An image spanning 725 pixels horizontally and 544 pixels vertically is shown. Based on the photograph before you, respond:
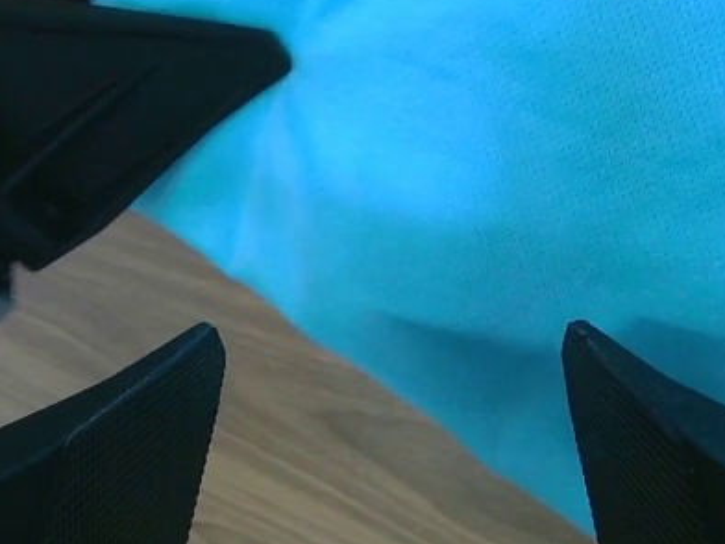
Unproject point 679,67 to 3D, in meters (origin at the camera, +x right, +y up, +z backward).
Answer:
(0.067, 0.043, -0.148)

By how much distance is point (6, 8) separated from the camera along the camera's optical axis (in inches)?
6.40

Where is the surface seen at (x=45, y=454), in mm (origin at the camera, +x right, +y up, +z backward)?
(-36, -21, -87)

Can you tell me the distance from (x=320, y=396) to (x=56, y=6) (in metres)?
0.129

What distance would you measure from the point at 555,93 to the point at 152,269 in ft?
0.514

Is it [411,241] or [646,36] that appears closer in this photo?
[646,36]

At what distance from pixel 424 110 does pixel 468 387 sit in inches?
2.94

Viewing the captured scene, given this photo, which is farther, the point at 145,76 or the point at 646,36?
the point at 145,76

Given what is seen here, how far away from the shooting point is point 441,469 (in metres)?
0.208

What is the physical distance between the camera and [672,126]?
152mm

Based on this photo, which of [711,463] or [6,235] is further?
[6,235]

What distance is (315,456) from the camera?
0.767ft

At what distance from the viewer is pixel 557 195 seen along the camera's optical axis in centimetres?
17.2

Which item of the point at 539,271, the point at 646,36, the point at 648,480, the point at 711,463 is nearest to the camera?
the point at 711,463

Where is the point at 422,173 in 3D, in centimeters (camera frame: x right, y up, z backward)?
(1.6, 2.6, -18.9)

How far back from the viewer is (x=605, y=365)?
0.117 metres

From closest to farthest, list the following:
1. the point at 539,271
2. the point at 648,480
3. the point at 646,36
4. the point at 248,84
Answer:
the point at 648,480 → the point at 646,36 → the point at 539,271 → the point at 248,84

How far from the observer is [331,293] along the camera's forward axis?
0.206 m

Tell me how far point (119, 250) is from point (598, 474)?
19.8cm

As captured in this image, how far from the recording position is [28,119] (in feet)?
0.592

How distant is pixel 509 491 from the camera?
196 millimetres

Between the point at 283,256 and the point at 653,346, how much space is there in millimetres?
104

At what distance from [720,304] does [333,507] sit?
0.136m
